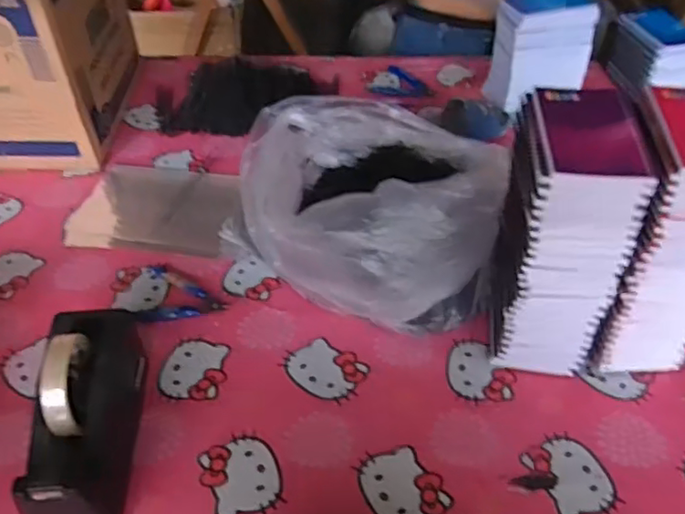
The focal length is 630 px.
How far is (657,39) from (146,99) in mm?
899

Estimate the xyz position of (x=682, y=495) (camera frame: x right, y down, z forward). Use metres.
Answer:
(0.330, 0.231, 0.604)

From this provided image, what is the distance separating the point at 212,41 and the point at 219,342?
6.483 ft

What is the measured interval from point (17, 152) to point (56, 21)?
24.2cm

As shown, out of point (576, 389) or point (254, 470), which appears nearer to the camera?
point (254, 470)

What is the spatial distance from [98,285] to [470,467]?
0.508 metres

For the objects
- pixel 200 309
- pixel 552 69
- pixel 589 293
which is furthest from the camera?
pixel 552 69

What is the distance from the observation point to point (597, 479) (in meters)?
0.611

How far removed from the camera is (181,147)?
1034 mm

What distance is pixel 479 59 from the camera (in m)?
1.216

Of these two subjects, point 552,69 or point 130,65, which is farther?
point 130,65

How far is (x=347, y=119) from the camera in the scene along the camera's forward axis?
890 millimetres

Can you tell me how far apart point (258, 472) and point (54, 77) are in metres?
0.608

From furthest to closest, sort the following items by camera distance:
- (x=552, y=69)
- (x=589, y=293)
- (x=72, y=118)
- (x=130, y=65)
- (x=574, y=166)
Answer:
1. (x=130, y=65)
2. (x=552, y=69)
3. (x=72, y=118)
4. (x=589, y=293)
5. (x=574, y=166)

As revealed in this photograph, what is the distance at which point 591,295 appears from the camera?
2.007 ft

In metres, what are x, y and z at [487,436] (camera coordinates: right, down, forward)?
(0.151, 0.188, 0.652)

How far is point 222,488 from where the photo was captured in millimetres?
614

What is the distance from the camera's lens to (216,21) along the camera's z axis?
2.419 metres

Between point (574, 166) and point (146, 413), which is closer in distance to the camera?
point (574, 166)

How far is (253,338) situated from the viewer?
74.8 cm

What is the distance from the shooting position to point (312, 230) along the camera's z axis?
0.700m

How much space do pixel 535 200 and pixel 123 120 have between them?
31.79 inches

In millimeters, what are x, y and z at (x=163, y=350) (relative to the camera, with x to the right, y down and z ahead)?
(-208, 108, 733)
